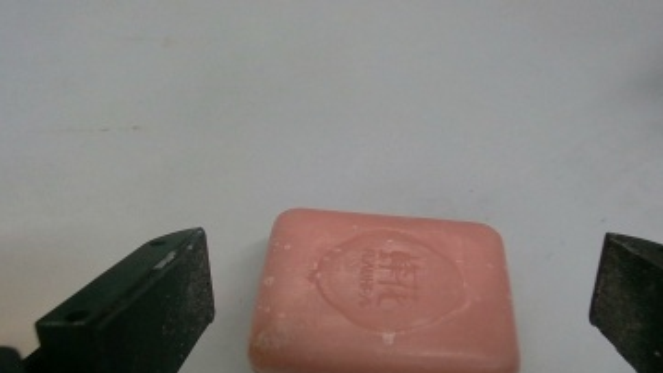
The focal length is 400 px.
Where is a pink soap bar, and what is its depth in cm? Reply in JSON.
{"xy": [385, 300], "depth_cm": 11.4}
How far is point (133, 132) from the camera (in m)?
0.183
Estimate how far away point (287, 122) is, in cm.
19.3
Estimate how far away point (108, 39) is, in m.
0.221
